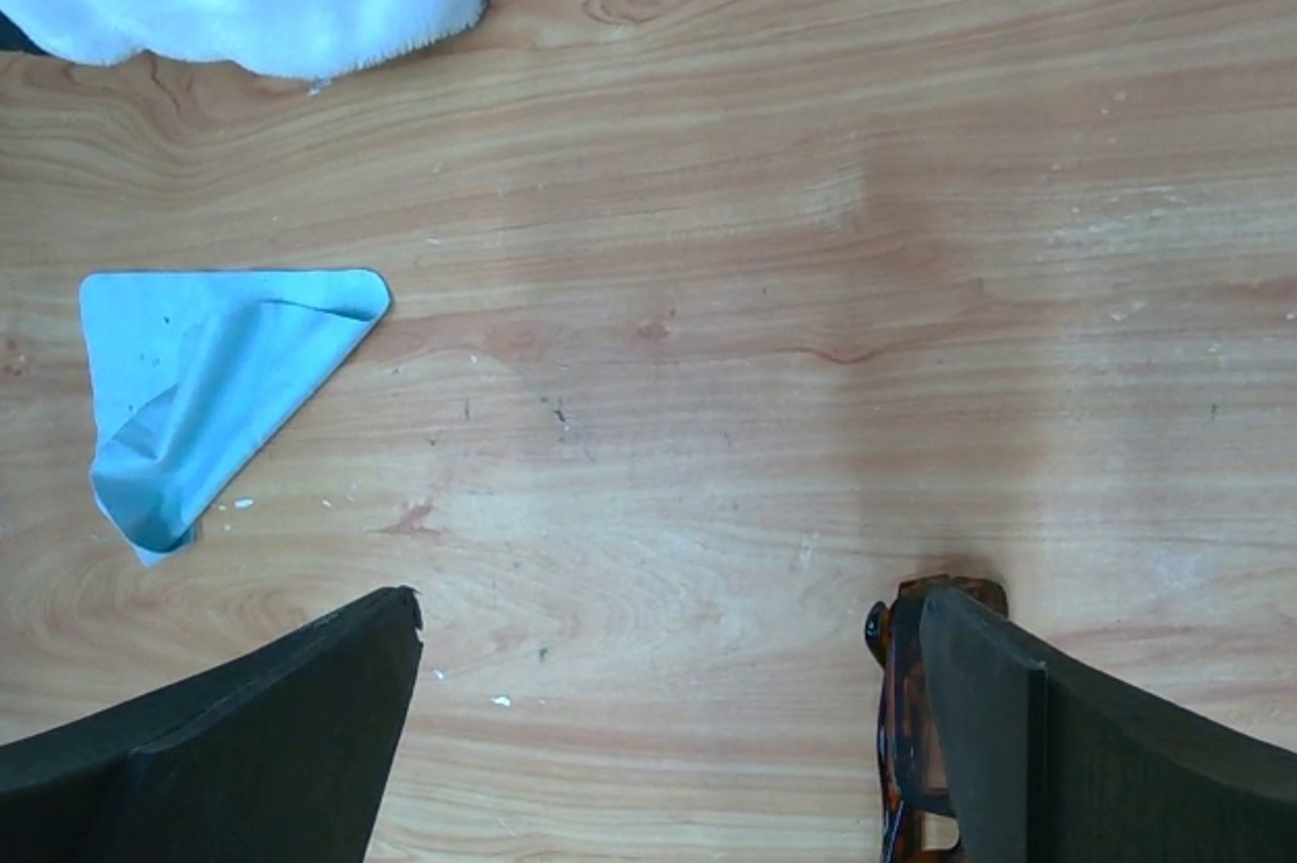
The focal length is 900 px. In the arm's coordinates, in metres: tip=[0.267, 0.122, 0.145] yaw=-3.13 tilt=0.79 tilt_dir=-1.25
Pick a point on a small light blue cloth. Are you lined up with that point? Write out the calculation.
Small light blue cloth: pixel (216, 347)
Going straight down, the gripper lands at: (811, 506)
Offset right in the image ≈ -0.206 m
Offset up in the image ≈ 0.050 m
Image right, in the arm's axes = (cos(yaw), sin(yaw)) = (cos(-3.13), sin(-3.13)) = (-1.000, -0.012)
Image up, in the arm's axes = (-sin(yaw), cos(yaw)) = (0.012, -1.000)
Move = offset right × image right + offset up × image up = -0.206 × (-1.000, -0.012) + 0.050 × (0.012, -1.000) = (0.207, -0.048) m
Target = tip + move = (0.267, 0.122) + (0.207, -0.048) = (0.474, 0.074) m
Length of the move = √(0.207² + (-0.048)²) = 0.212 m
Lined up (within 0.02 m)? 0.212 ≥ 0.02, so no
